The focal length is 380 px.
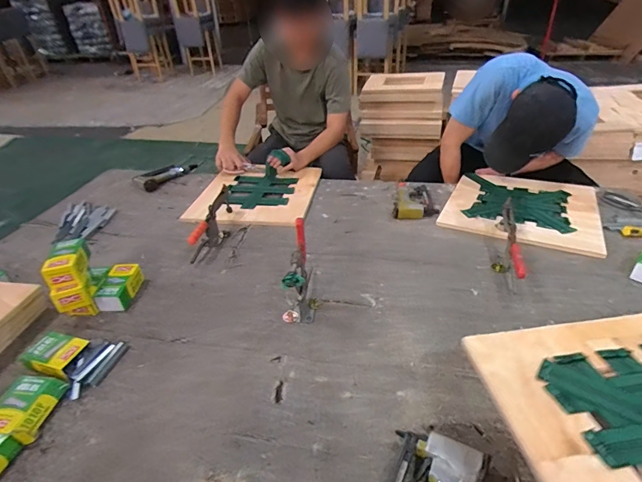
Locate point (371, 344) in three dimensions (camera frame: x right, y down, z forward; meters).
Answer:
(0.107, 0.220, 0.805)

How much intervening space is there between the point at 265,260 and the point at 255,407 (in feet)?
1.511

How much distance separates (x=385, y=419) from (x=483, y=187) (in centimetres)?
95.6

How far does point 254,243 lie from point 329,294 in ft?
1.063

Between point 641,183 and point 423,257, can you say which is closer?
point 423,257

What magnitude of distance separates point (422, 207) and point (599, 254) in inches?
19.09

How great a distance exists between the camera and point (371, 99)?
2.163 metres

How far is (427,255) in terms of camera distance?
1057mm

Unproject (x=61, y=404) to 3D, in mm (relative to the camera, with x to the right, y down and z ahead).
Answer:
(-480, 303, 705)

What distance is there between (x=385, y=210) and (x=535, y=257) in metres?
0.459

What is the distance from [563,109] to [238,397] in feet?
3.586

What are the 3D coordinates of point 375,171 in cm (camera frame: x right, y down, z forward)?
(34.8, -44.9, 245.0)

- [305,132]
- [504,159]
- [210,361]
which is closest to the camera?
[210,361]

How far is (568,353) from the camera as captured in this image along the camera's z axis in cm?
58.1

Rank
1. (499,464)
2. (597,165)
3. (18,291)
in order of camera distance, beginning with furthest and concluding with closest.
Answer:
(597,165)
(18,291)
(499,464)

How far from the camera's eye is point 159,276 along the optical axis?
1032mm

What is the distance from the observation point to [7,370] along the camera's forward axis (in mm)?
771

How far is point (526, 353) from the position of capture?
0.590 metres

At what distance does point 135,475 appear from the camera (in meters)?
0.603

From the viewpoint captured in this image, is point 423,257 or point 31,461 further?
point 423,257

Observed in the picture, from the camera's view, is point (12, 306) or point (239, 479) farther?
point (12, 306)

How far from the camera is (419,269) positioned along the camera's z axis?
1.010 metres

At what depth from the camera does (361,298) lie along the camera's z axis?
924 mm
